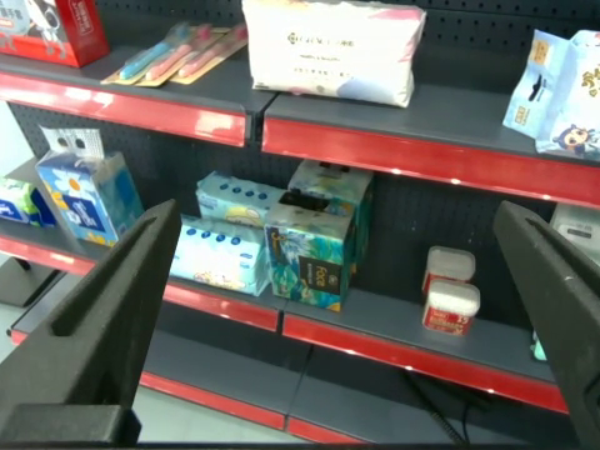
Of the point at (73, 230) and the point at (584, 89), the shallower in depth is the point at (584, 89).
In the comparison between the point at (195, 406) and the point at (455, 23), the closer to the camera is the point at (455, 23).
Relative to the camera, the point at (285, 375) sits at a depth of 0.99 m.
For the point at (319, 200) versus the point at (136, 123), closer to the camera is the point at (136, 123).
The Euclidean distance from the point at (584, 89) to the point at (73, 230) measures 0.86 m.
